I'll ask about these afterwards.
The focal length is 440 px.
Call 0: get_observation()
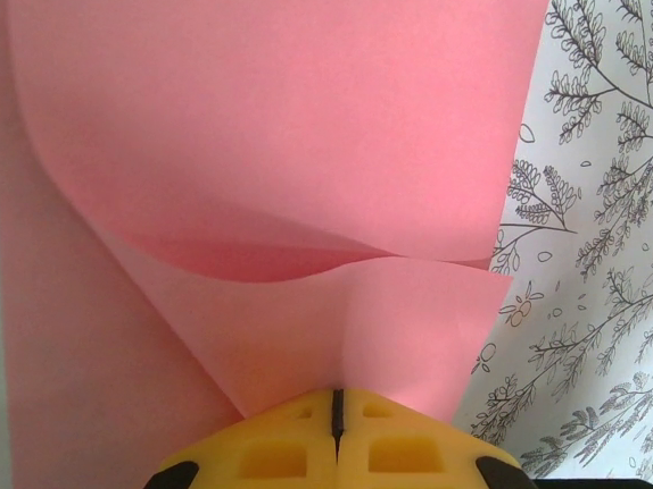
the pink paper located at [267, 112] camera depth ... 7cm
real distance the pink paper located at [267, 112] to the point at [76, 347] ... 5cm
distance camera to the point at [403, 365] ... 10cm
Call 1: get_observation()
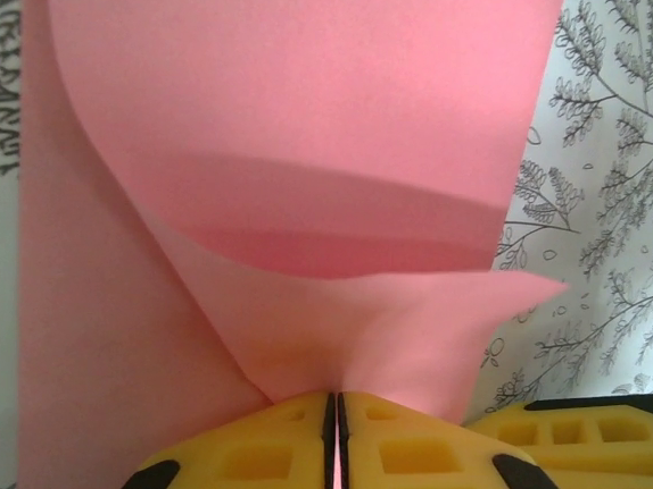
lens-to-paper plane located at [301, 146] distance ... 7cm
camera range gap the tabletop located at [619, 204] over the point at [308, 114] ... 7cm
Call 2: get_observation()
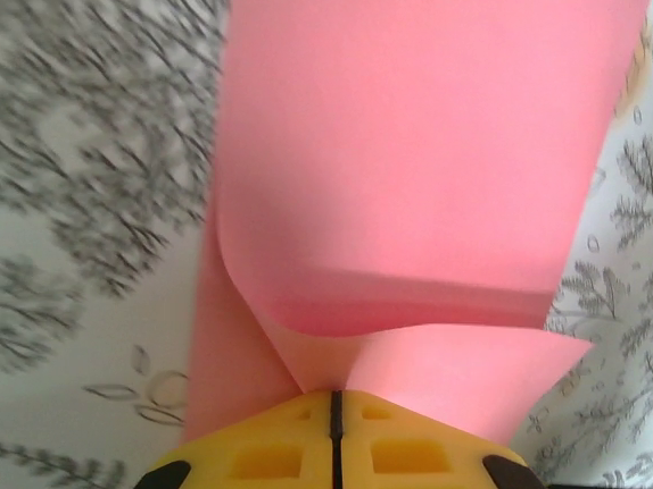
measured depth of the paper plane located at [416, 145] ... 9cm
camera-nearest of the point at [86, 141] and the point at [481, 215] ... the point at [86, 141]
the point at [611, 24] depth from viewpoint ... 11cm
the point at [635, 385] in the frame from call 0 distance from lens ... 19cm
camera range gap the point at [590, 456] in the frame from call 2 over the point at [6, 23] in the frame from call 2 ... 11cm
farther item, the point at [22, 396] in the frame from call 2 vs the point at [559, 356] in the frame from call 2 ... the point at [559, 356] in the frame from call 2
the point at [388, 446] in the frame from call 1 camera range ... 7cm
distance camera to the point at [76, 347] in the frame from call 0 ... 6cm
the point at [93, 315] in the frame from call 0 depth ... 6cm
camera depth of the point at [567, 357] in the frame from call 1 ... 15cm
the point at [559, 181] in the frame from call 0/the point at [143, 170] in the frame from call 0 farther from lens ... the point at [559, 181] in the frame from call 0
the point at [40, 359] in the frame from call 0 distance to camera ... 6cm
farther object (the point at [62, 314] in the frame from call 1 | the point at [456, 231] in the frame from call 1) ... the point at [456, 231] in the frame from call 1
